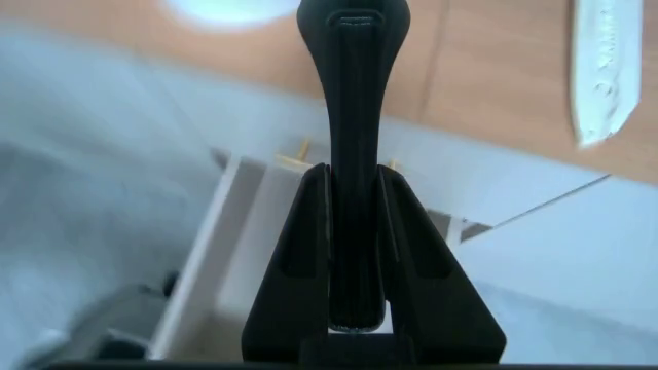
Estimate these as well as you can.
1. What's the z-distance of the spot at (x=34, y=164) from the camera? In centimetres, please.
The depth is 101.2 cm.
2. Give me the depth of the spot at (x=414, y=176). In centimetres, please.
Close to 32.9 cm.
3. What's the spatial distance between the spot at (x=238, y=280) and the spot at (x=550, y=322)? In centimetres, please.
They're about 87.5 cm apart.
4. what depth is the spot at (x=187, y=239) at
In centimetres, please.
The depth is 94.8 cm.
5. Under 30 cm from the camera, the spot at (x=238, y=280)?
No
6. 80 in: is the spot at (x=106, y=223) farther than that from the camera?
No
